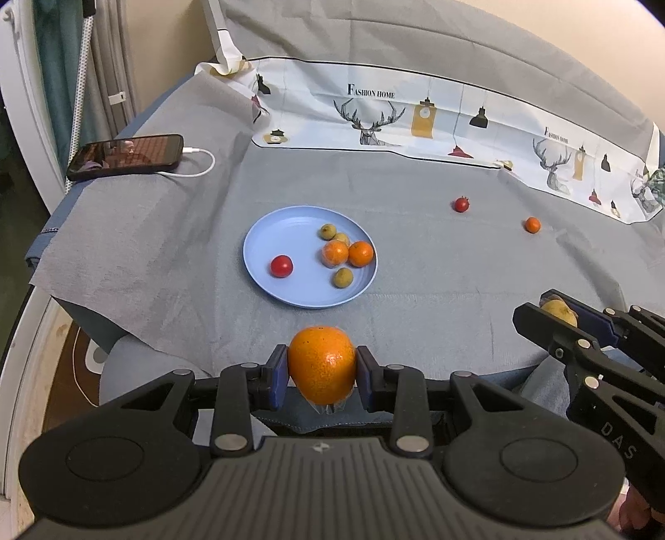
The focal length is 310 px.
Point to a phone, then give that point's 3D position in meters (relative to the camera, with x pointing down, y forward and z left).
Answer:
[124,155], at (-0.153, 0.307, 0.251)

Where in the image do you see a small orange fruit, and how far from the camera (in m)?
(532, 224), 0.572 m

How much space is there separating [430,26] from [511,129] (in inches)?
14.59

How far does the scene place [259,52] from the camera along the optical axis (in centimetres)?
57.7

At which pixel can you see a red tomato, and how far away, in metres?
[282,266], 0.417 metres

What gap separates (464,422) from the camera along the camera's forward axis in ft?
0.226

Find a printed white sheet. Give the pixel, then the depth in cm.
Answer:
(415,121), 71.8 cm

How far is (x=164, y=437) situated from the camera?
0.184ft

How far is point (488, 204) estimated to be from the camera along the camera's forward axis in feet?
2.009

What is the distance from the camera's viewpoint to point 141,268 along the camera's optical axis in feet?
0.877

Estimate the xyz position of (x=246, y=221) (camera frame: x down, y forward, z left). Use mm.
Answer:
(-92, 489, 127)

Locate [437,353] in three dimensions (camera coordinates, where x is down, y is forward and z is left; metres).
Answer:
(0.102, 0.390, -0.153)

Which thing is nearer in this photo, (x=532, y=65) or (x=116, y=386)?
(x=116, y=386)

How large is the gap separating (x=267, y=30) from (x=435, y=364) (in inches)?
30.11

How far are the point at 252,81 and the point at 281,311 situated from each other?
1.732ft

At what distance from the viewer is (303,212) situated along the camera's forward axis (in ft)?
1.624

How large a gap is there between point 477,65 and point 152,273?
2.777 ft

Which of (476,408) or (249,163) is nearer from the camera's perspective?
(476,408)

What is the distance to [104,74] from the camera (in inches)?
21.27

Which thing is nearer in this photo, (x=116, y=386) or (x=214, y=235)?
(x=116, y=386)

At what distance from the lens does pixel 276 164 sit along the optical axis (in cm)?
60.5

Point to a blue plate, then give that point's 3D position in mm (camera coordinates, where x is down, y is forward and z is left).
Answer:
(290, 224), at (-85, 488, 54)
